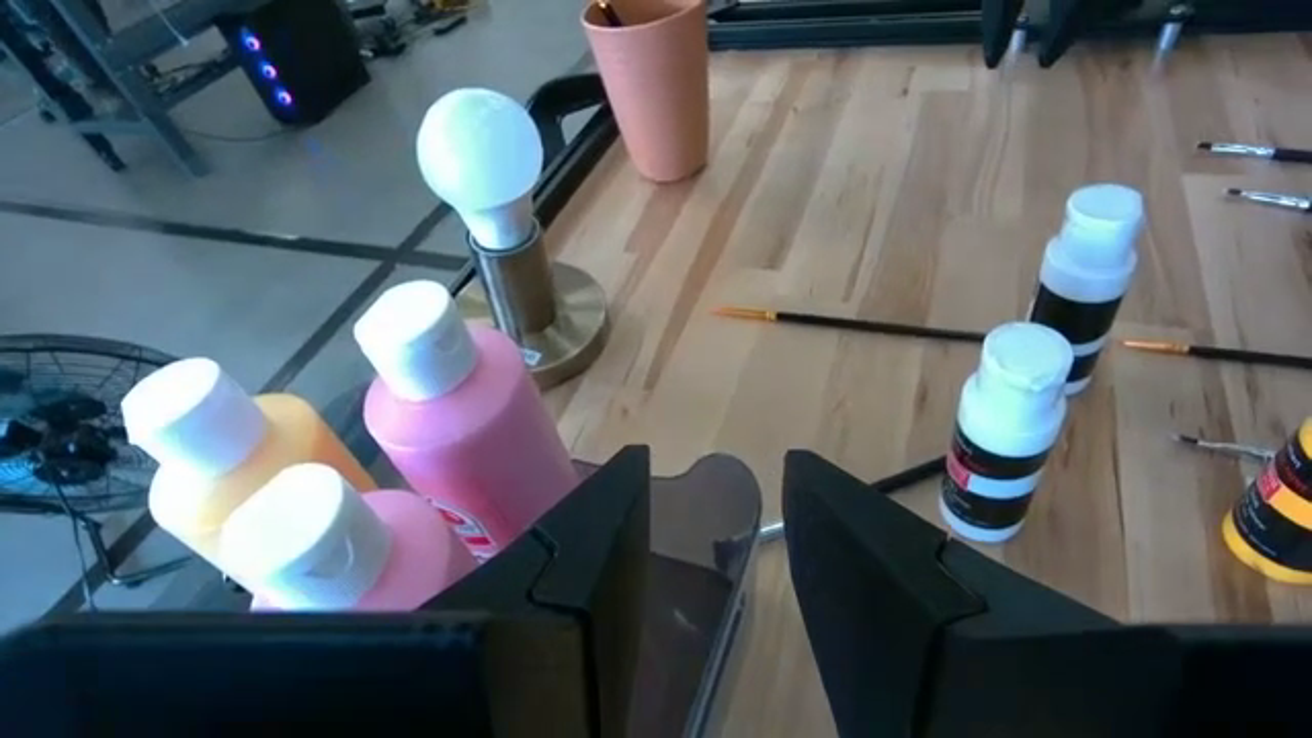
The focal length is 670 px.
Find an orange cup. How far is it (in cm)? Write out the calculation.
Position in the image: (648, 52)
Edge pixels: (605, 91), (708, 91)
Size in pixels = 708 - 605 = 103 px
True size ≈ 7.2 cm
Distance from the camera = focal length × true size / size in pixels = 670 × 7.2 / 103 = 46.8 cm
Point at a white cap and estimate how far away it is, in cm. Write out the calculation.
Position in the image: (413, 331)
Edge pixels: (385, 291), (450, 388)
Size in pixels = √((450 - 385)² + (388 - 291)²) = 117 px
True size ≈ 3.2 cm
Distance from the camera = focal length × true size / size in pixels = 670 × 3.2 / 117 = 18.3 cm
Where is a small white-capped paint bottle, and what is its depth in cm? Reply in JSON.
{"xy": [1013, 398], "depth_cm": 21.6}
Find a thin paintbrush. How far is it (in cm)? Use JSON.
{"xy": [872, 326], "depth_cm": 36.6}
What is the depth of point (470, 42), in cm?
343.9
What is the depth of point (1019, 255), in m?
0.388
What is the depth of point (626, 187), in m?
0.521
